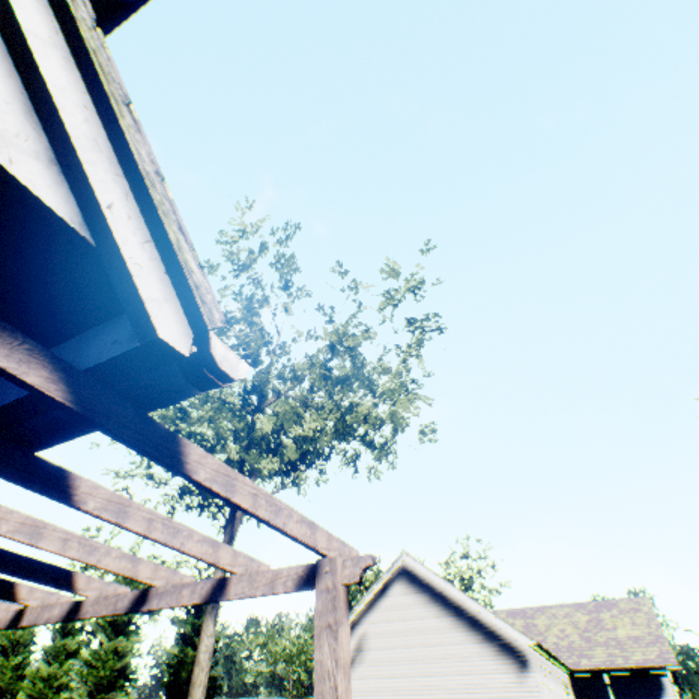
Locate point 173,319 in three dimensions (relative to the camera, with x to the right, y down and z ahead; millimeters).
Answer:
(-717, -122, 1879)

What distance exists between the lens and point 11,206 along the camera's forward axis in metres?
1.61

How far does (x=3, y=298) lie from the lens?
76.2 inches

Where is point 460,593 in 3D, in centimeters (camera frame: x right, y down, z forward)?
(511, 1156, 2343)

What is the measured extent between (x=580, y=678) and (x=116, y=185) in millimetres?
37439

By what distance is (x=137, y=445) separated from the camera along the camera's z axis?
200cm

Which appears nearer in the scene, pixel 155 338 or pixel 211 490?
pixel 155 338

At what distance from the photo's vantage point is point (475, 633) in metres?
22.8

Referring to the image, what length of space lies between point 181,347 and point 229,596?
93.3 inches

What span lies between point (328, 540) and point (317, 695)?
85 centimetres

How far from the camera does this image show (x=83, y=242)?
5.71 ft

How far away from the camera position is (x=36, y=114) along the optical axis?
1685mm

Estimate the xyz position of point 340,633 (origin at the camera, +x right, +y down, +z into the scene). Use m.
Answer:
(-0.07, 1.71, 2.91)

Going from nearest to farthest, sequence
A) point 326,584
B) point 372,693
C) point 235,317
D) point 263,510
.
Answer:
point 263,510, point 326,584, point 235,317, point 372,693

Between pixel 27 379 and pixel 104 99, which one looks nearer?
pixel 27 379

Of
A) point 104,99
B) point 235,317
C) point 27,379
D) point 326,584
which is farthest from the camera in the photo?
point 235,317

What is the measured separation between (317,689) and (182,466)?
1613 millimetres

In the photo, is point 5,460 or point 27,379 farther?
point 5,460

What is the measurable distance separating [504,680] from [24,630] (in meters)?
38.0

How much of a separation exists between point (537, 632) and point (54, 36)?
127 feet

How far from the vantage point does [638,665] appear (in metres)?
27.4

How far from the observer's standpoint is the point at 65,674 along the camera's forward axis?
3488 centimetres

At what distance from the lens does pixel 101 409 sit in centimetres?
189
